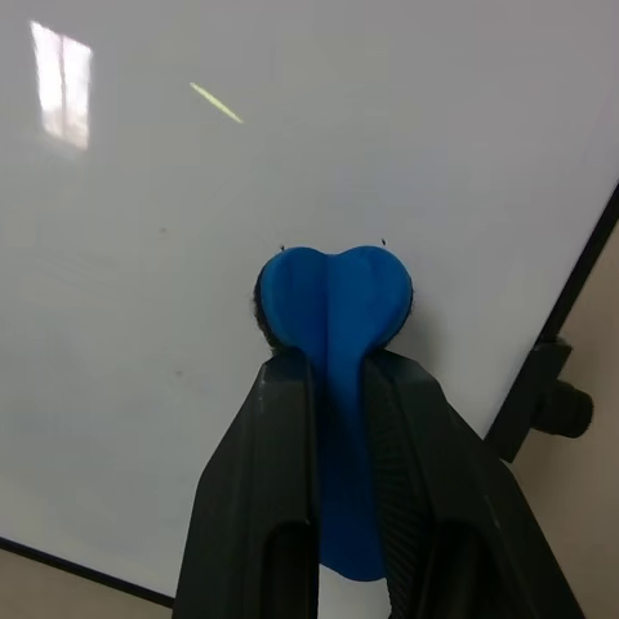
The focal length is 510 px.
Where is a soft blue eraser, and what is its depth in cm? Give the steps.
Position in the image: (334, 302)
Opposite edges: (334, 254), (334, 570)
Size in the image = 570 − 254 = 316 px
Actual size ≈ 6.2 cm
Distance = focal length × actual size / size in the image = 510 × 6.2 / 316 = 10.0 cm
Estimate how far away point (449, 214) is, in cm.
11.9
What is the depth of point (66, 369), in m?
0.137
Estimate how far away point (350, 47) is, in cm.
11.1
